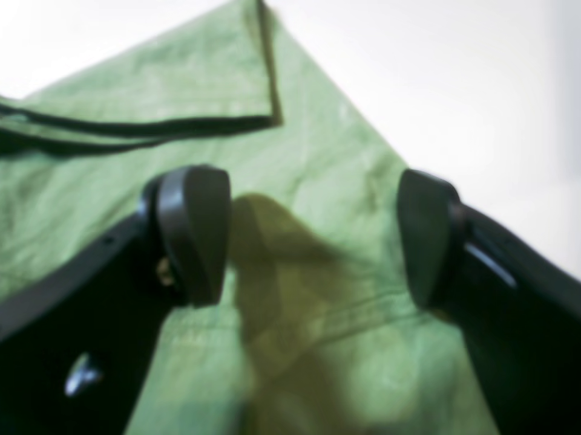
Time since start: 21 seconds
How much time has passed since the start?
21 seconds
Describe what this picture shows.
Two dark gripper fingers are positioned over a piece of green fabric with folds and a seam, lying on a pale surface.
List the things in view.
A green cloth, two dark gripper fingers and a pale surface.
Distance from camera to the point at (313, 157): does it exceed 300 millimeters? (Y/N)
N.
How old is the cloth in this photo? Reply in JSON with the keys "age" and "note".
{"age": null, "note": "The age of the cloth can't be told from the photo."}
